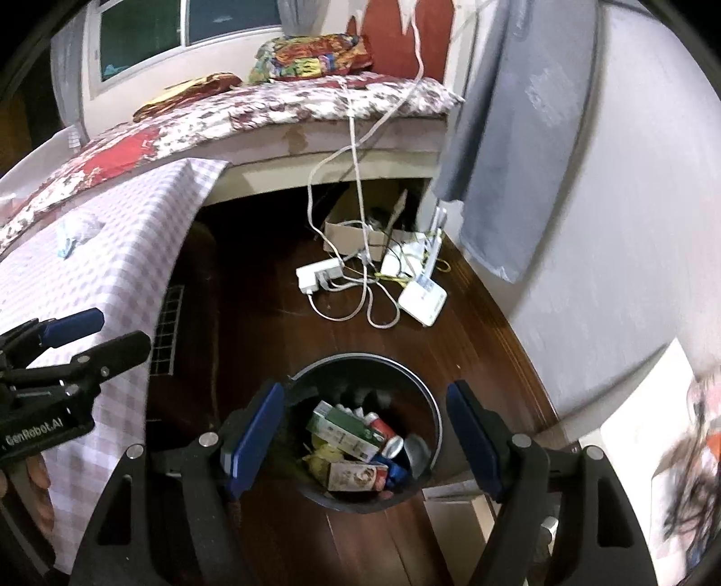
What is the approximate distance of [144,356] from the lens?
0.12 metres

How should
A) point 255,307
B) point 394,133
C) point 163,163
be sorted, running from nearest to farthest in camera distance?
1. point 163,163
2. point 394,133
3. point 255,307

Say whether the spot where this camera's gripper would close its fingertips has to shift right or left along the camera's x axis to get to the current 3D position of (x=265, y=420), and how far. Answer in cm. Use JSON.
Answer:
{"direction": "left", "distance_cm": 3.7}

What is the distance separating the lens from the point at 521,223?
375 mm

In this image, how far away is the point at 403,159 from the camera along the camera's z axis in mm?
719

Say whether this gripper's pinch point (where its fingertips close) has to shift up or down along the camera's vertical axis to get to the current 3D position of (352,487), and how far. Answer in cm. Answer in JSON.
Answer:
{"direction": "down", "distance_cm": 25.7}

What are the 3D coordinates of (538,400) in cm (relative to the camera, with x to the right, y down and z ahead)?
(45.0, 23.2, 58.4)

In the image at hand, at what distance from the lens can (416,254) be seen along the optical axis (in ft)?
2.95

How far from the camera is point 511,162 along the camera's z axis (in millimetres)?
338

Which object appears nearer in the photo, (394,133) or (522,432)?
(522,432)

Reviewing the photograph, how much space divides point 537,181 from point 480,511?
1.489 ft

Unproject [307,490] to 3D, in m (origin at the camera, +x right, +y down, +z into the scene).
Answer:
(-0.072, 0.228, 0.291)

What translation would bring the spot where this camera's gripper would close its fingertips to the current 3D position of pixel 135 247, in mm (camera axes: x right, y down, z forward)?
(-317, -123, 148)

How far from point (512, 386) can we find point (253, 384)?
2.199 feet

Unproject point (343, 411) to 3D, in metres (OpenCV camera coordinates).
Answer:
(-0.041, 0.195, 0.506)

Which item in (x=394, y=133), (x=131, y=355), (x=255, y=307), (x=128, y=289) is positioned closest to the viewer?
(x=131, y=355)

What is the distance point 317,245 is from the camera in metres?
0.94

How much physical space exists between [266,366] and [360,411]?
272mm

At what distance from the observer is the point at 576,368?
1.535 ft

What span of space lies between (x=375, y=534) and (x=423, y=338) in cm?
51.2

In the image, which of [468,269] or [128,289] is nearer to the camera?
[128,289]

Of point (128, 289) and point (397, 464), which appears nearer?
point (128, 289)

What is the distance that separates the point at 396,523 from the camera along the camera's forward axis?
1.470 feet

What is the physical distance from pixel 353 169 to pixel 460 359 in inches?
23.47

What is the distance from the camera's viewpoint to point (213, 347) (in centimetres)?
57.0

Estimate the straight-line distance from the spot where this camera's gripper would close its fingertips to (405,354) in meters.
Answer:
0.59

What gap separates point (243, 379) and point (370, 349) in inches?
13.16
